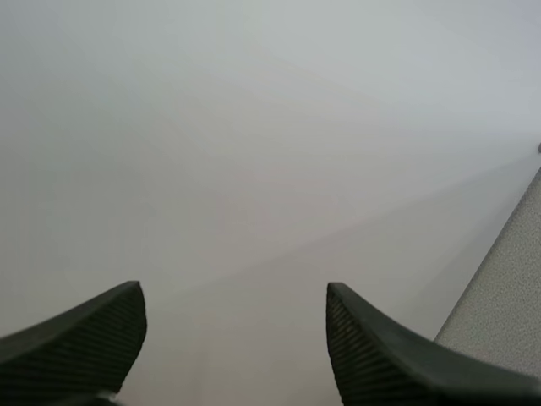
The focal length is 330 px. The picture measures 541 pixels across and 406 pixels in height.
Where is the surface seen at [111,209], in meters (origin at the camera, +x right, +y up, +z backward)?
(-0.167, -0.003, -0.338)

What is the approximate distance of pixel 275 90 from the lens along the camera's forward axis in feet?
1.042

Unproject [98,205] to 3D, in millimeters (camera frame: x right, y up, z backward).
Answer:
(-179, 0, -334)

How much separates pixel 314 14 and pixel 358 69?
0.065 meters

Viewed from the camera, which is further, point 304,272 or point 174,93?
point 304,272

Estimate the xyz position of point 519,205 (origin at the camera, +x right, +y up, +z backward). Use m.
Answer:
(0.301, 0.001, -0.396)

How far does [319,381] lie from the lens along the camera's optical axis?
0.492 metres

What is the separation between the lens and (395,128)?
1.130ft

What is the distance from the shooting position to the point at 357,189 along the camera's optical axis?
1.198 ft

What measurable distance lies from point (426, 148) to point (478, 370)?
340 millimetres

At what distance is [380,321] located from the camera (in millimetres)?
82

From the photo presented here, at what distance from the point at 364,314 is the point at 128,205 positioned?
308mm

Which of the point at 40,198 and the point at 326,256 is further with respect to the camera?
the point at 326,256

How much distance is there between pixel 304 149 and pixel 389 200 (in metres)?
0.120

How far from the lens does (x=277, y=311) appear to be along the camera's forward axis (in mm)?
420

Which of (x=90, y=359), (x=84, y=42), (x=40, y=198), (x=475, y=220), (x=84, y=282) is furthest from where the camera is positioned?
(x=475, y=220)

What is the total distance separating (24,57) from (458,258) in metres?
0.517

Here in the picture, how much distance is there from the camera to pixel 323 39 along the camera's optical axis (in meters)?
0.306

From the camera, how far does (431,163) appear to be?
36.6 centimetres

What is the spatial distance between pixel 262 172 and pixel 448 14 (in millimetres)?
234

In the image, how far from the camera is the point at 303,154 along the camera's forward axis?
0.342 m

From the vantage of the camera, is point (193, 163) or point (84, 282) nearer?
point (193, 163)

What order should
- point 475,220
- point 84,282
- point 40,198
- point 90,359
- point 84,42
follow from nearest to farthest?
point 90,359, point 84,42, point 40,198, point 84,282, point 475,220
